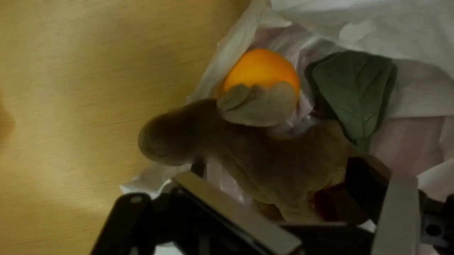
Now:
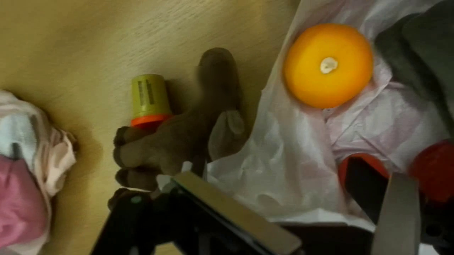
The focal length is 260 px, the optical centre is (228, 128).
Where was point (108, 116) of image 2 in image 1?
[25, 88]
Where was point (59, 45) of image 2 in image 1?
out of view
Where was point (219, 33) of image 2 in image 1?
[165, 25]
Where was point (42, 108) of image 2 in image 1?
out of view
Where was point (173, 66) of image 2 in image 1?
[109, 48]
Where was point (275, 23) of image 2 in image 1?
[223, 29]
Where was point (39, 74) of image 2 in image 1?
out of view
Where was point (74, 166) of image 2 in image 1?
out of view
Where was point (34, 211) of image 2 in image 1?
out of view
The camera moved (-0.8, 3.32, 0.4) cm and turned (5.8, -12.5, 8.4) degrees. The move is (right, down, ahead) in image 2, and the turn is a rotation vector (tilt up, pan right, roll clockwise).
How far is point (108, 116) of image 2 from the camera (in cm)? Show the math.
Same point in image 1: (25, 88)
Lens distortion: small
With the camera's turn undone = (25, 88) rotated by (-5.8, 12.5, -8.4) degrees = (103, 140)
Parallax in y = 140 − 116 = 24 px
Pixels from centre = 140 − 128 = 12 px
Depth = (focal length × move down − pixels from centre × move ahead) / parallax = (260 × 3.32 − 12 × 0.4) / 24 = (863.2 − 4.8) / 24 = 858.4 / 24 = 35.8 cm
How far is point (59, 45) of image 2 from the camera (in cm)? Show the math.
Same point in image 1: out of view, so can't triangulate
Estimated depth ≈ 36.0 cm
